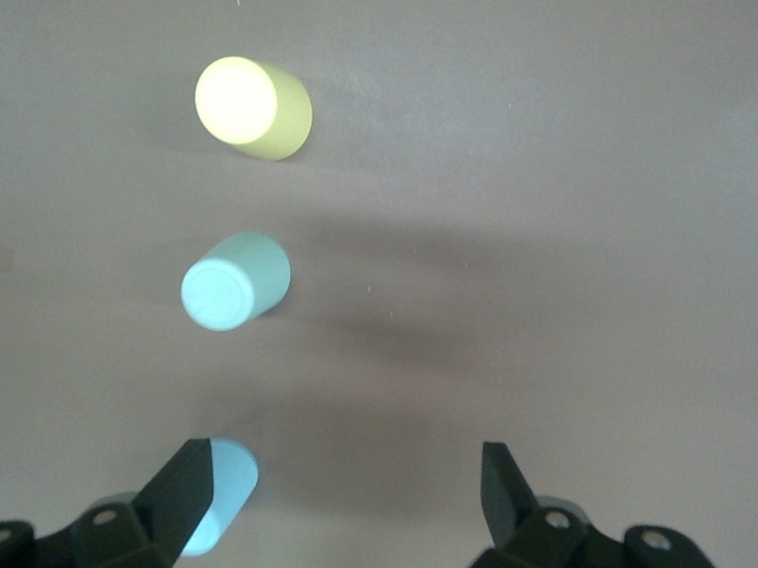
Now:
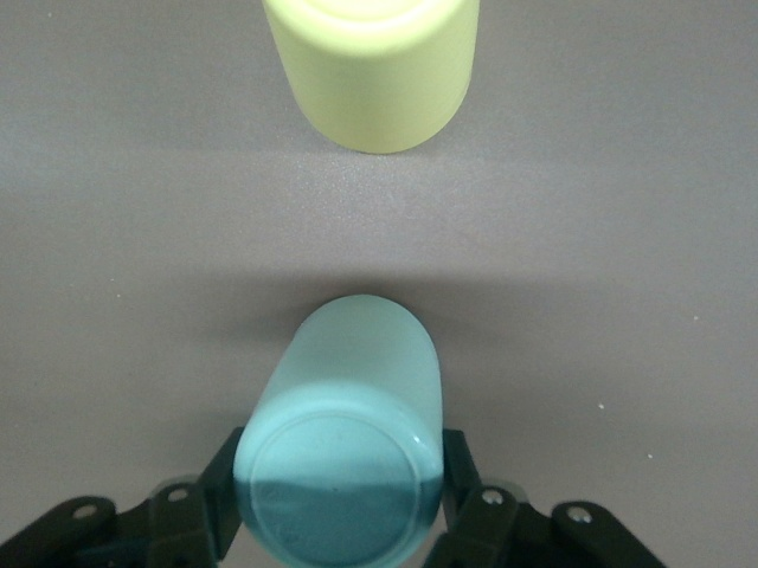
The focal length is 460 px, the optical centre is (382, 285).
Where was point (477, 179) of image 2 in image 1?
[312, 176]
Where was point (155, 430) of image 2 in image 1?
[157, 285]
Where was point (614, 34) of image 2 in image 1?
[379, 111]
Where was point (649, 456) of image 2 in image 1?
[390, 314]
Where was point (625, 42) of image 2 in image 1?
[384, 115]
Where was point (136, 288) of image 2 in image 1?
[149, 216]
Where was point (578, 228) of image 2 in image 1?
[359, 203]
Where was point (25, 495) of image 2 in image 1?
[95, 312]
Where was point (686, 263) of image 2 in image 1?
[410, 223]
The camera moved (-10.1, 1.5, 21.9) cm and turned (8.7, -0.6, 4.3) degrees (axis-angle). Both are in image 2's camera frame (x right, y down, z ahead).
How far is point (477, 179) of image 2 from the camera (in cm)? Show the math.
Match in image 1: (312, 176)
Lens distortion: small
With the camera's turn undone = (312, 176) rotated by (-8.7, 0.6, -4.3) degrees = (313, 253)
Parallax in x = 313 − 477 = -164 px
Pixels from centre = 313 − 382 = -69 px
Depth = (focal length × move right − pixels from centre × move ahead) ÷ parallax = (460 × (-10.1) − (-69) × 21.9) ÷ (-164) = (-4646 − (-1511.1)) ÷ (-164) = -3134.9 ÷ (-164) = 19.1 cm
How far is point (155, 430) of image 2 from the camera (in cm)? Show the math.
Match in image 1: (157, 285)
Lens distortion: small
With the camera's turn undone = (157, 285) rotated by (-8.7, 0.6, -4.3) degrees = (163, 372)
Parallax in y = 372 − 430 = -58 px
Pixels from centre = 372 − 285 = 87 px
Depth = (focal length × move down − pixels from centre × move ahead) ÷ parallax = (460 × 1.5 − 87 × 21.9) ÷ (-58) = (690 − 1905.3) ÷ (-58) = -1215.3 ÷ (-58) = 21.0 cm
